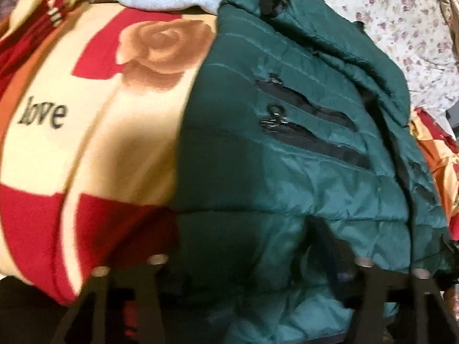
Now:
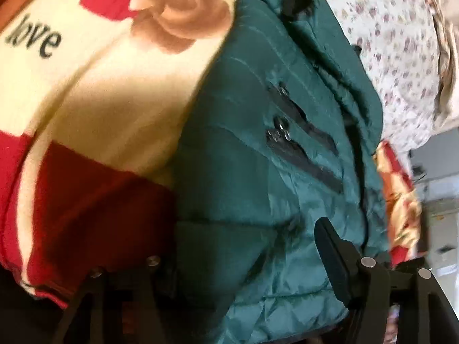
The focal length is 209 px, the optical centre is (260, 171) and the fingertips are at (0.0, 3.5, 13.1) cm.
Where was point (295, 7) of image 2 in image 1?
[273, 4]
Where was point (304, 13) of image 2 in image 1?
[280, 6]
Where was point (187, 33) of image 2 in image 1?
[176, 67]
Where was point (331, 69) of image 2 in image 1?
[330, 50]
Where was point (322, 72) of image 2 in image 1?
[324, 56]
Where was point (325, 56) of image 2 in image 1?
[318, 39]
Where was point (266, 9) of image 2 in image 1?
[244, 15]
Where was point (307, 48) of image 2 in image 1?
[299, 38]
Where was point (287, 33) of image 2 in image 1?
[274, 30]
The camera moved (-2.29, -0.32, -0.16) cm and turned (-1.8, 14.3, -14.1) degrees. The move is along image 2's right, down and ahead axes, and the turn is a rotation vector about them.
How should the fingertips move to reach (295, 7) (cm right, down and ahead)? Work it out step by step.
Match in image 1: (273, 4)
Lens distortion: too large to triangulate
Depth by eye: about 18.7 cm
Right of the camera: about 4.1 cm
Down from the camera: about -19.3 cm
From the fingertips = (right, down, depth) - fingertips = (4.1, -19.3, 18.7) - (0.0, 3.5, 13.1) = (4.1, -22.8, 5.6) cm
Between the fingers? no
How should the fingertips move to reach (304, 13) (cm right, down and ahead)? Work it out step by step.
Match in image 1: (280, 6)
Lens distortion: too large to triangulate
Depth by eye: about 18.6 cm
Right of the camera: about 5.1 cm
Down from the camera: about -18.2 cm
From the fingertips = (right, down, depth) - fingertips = (5.1, -18.2, 18.6) - (0.0, 3.5, 13.1) = (5.1, -21.7, 5.5) cm
Between the fingers? no
